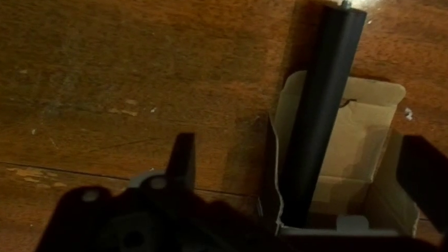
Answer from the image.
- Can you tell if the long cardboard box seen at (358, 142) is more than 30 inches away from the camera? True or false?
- False
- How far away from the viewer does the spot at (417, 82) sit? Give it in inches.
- 10.5 inches
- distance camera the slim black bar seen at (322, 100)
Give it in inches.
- 9.2 inches
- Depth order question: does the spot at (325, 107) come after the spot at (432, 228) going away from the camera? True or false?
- False
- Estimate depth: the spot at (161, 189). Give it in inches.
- 4.5 inches
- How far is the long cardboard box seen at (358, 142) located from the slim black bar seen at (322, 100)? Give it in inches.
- 2.7 inches
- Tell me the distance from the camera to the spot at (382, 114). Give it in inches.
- 10.8 inches
